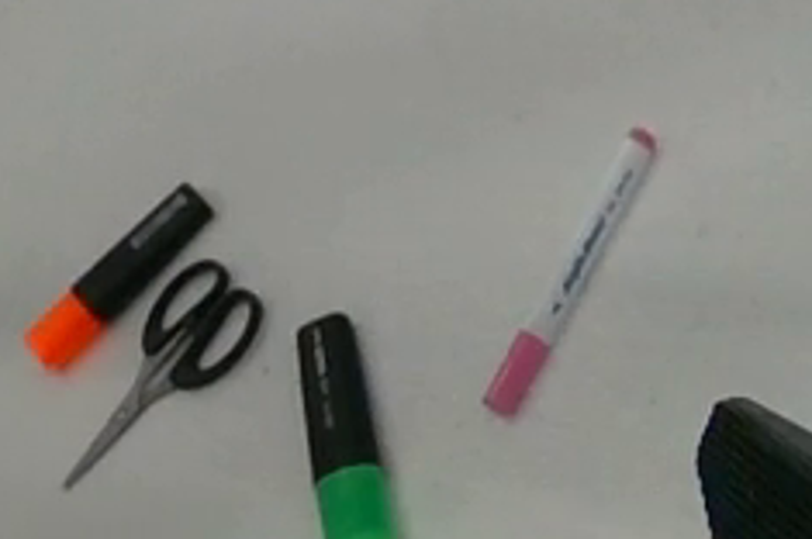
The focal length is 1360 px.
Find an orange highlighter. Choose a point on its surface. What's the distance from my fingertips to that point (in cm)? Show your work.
Where the fingertips would meet: pixel (301, 409), depth ~ 14.9 cm
Orange highlighter: pixel (174, 222), depth ~ 61.9 cm
Ahead = object depth - fingertip depth = 61.9 - 14.9 = 47.0 cm
Right of the fingertips ~ -6.2 cm
Down from the fingertips ~ -2.8 cm
Distance = sqrt(ahead**2 + right**2 + down**2) = sqrt(47.0**2 + (-6.2)**2 + (-2.8)**2) = 47.5 cm
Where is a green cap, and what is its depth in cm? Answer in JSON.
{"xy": [350, 499], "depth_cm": 49.5}
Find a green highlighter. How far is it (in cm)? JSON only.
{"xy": [336, 399], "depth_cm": 52.2}
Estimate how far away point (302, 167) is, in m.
0.612
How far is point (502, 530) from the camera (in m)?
0.474
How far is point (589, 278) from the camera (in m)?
0.509
